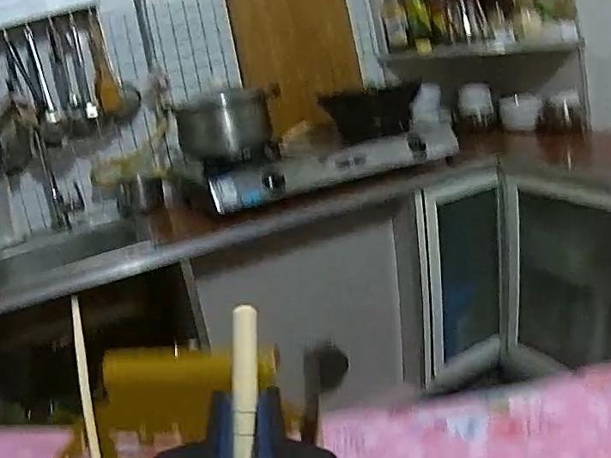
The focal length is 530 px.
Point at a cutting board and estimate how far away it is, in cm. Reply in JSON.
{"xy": [289, 15], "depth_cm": 158.0}
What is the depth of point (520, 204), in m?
1.294
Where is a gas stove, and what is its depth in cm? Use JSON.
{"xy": [251, 184], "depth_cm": 116.5}
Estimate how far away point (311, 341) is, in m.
1.322
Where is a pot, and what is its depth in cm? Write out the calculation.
Position in the image: (227, 123)
Opposite edges: (178, 129), (270, 121)
Span in pixels = √((270 − 178)² + (129 − 121)²) = 92 px
Real span ≈ 23.2 cm
Distance from the camera = focal length × real span ÷ span in pixels = 530 × 23.2 ÷ 92 = 133.7 cm
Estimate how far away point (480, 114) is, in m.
1.708
